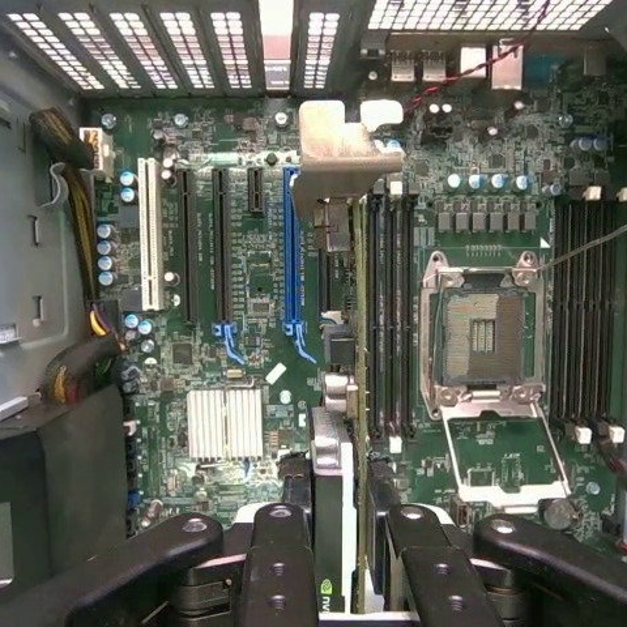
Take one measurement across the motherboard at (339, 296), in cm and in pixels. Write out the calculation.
Real size ≈ 31.6 cm
Edge pixels: (102, 289), (623, 305)
Size in pixels = √((623 - 102)² + (305 - 289)²) = 521 px
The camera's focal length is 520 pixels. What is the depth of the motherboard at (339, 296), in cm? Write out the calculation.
Distance from the camera = focal length · real size / size in pixels = 520 · 31.6 / 521 = 31.5 cm
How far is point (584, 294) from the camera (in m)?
0.313
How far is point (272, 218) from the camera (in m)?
0.304
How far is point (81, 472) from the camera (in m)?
0.229
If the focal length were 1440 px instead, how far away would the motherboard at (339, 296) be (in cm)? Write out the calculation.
Distance from the camera = focal length · real size / size in pixels = 1440 · 31.6 / 521 = 87.3 cm
